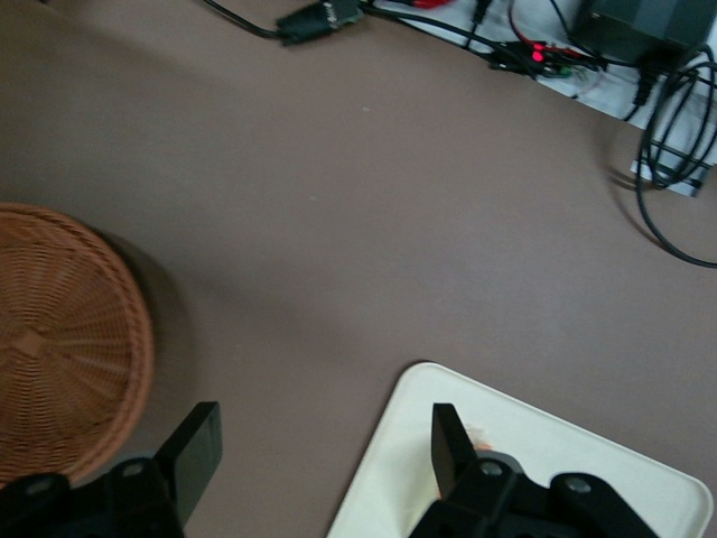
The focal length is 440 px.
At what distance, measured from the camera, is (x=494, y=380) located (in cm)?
48.4

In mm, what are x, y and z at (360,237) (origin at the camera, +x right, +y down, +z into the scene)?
(-2, -42, 481)

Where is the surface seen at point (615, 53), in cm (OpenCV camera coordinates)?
(26.9, -23.5, 45.7)

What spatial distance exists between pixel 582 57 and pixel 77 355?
2.068 ft

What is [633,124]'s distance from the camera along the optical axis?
0.48 metres

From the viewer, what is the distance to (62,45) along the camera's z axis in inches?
18.68

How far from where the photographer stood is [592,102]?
1.561 ft

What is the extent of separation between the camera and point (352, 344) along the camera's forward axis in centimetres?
48.4

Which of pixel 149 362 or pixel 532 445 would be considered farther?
pixel 532 445

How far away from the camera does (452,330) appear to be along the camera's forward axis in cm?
48.3

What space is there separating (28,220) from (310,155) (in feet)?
0.94

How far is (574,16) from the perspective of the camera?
0.47m

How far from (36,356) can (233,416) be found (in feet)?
0.72

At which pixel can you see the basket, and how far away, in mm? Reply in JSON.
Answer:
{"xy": [56, 359], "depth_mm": 464}

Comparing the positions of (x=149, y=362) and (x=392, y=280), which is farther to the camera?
(x=392, y=280)

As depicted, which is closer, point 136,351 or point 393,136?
point 136,351

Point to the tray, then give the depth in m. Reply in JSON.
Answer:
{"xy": [560, 443], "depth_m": 0.485}

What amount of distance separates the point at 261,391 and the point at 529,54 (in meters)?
0.47

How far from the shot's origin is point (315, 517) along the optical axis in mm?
488
